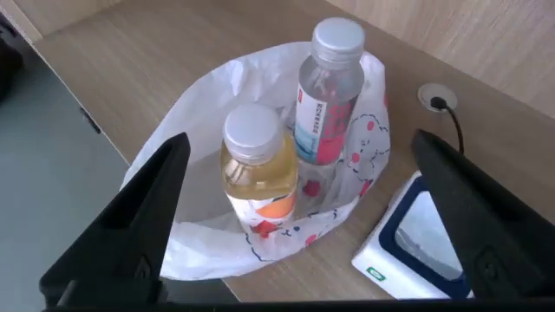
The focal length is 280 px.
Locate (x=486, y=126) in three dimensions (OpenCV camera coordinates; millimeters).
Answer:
(321, -44, 426)

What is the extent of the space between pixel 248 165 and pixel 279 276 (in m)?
0.171

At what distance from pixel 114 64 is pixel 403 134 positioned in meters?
0.495

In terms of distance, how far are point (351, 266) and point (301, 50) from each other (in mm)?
274

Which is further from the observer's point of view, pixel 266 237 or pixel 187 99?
pixel 187 99

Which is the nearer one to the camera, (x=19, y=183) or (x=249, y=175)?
(x=249, y=175)

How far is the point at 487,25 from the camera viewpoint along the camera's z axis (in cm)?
40.3

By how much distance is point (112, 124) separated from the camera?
1.382 ft

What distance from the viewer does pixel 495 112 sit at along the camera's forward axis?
0.443 metres

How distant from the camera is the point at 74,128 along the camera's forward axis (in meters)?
1.316

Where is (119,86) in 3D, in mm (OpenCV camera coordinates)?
(-260, -114, 464)

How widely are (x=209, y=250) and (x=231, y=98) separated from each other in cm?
20.0

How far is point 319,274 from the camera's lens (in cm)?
31.0

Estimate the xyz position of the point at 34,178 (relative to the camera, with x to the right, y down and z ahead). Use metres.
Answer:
(-1.019, 0.097, 1.177)

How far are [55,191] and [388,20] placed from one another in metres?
1.335

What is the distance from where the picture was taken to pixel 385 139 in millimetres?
342

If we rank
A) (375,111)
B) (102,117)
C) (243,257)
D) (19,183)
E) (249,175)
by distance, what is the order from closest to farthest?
(249,175)
(243,257)
(375,111)
(102,117)
(19,183)

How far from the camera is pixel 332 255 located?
12.63 inches

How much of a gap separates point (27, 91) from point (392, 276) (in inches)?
74.35

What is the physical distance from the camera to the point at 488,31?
16.04 inches

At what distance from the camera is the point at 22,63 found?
4.849 feet

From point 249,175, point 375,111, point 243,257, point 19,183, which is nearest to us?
point 249,175

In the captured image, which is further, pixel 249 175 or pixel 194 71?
pixel 194 71
